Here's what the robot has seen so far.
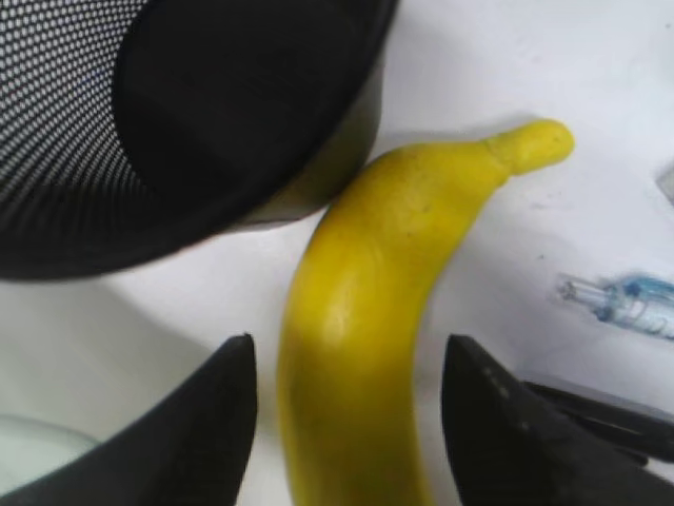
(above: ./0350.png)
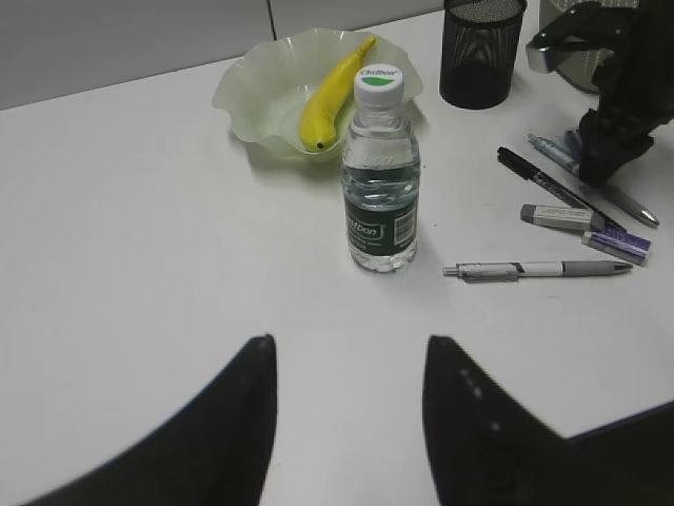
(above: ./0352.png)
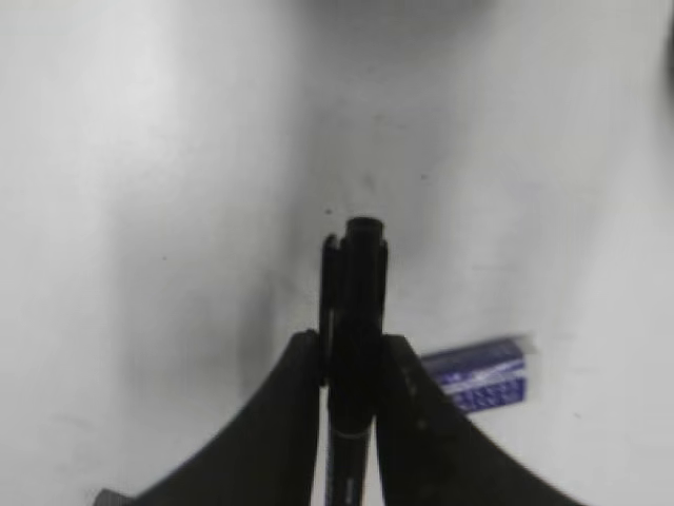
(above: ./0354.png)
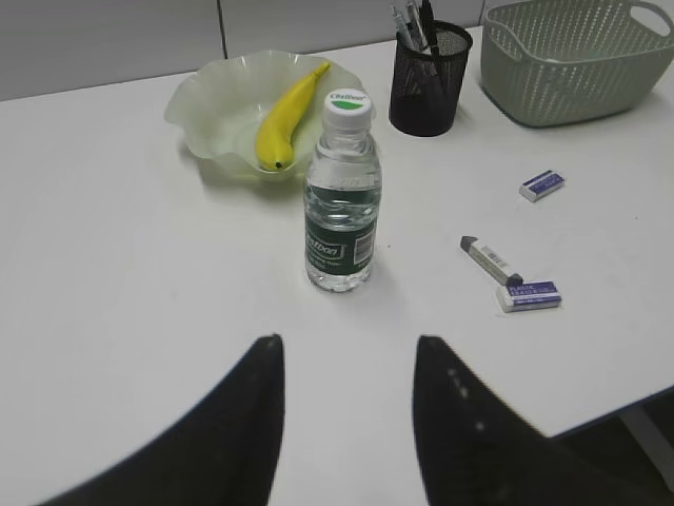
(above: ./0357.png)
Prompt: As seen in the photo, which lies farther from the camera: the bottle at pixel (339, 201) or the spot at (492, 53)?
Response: the spot at (492, 53)

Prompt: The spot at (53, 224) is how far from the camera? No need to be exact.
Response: roughly 48 centimetres

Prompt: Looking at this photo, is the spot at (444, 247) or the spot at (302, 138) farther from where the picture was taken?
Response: the spot at (302, 138)

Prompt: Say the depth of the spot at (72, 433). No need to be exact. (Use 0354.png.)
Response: roughly 16 centimetres

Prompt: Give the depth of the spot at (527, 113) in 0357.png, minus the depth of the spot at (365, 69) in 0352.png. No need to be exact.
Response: 27 centimetres

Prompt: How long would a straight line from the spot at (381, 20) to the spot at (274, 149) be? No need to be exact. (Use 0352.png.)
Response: roughly 32 centimetres

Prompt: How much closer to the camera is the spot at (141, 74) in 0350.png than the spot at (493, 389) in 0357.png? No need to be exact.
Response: 23 centimetres

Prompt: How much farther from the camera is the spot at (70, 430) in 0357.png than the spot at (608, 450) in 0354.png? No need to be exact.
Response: 15 centimetres

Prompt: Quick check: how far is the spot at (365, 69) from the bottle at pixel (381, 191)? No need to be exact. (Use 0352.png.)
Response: roughly 8 centimetres

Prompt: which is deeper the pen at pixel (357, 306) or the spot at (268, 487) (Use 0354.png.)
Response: the pen at pixel (357, 306)

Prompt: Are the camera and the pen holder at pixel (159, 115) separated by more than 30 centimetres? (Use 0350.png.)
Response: no

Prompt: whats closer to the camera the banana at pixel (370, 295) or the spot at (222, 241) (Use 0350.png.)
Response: the banana at pixel (370, 295)

